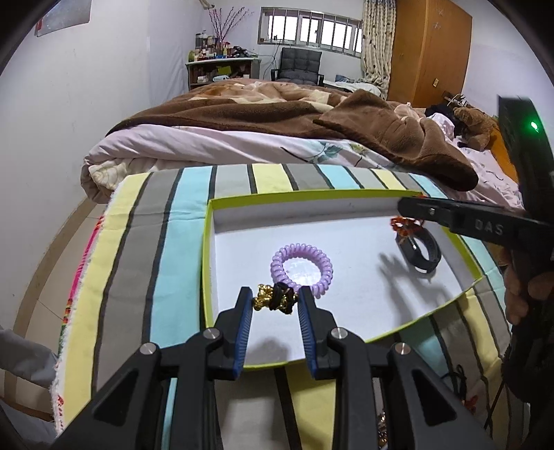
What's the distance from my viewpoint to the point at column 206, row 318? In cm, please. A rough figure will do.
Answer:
That's 12 centimetres.
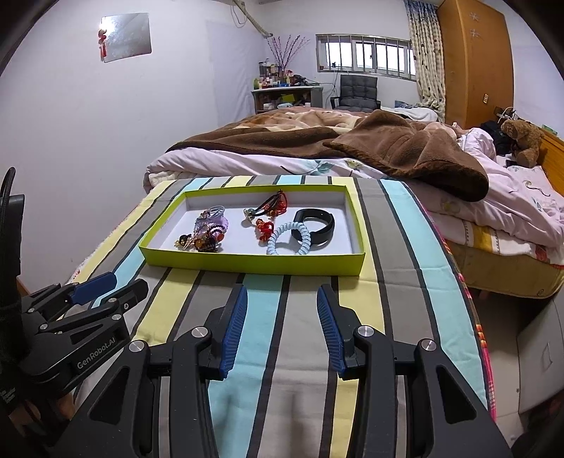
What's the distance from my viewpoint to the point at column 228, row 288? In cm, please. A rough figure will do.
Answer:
That's 23 centimetres.
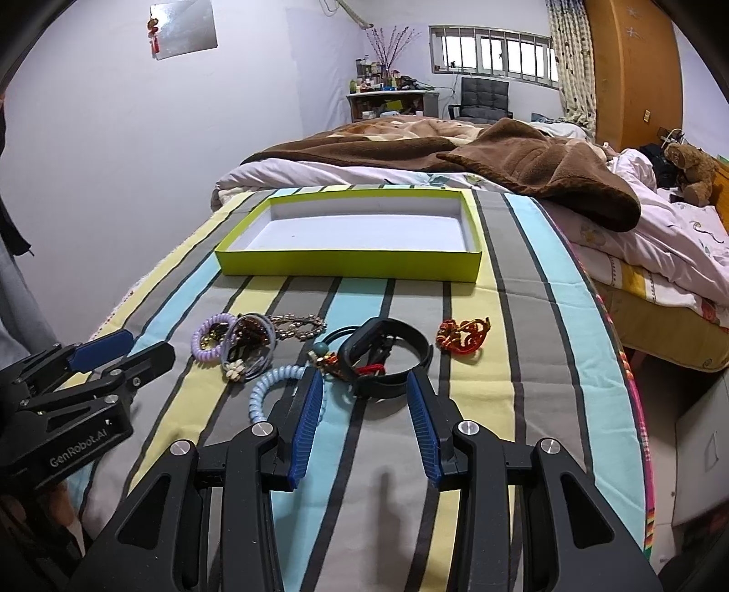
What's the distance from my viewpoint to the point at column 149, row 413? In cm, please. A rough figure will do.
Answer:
That's 17 centimetres.
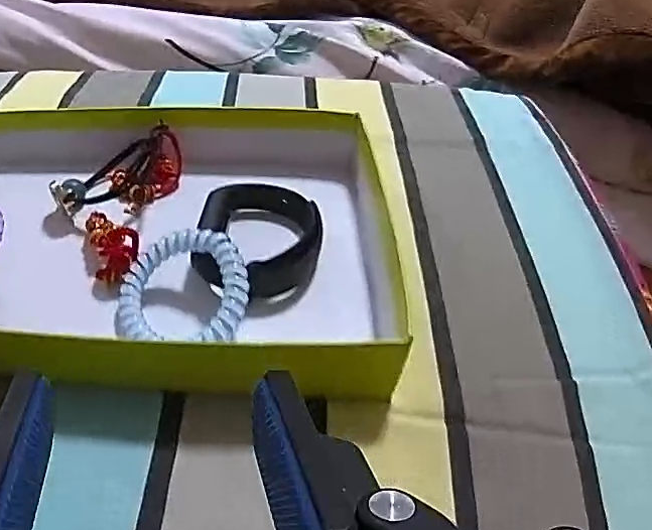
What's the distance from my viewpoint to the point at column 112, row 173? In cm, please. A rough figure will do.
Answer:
That's 30 centimetres.
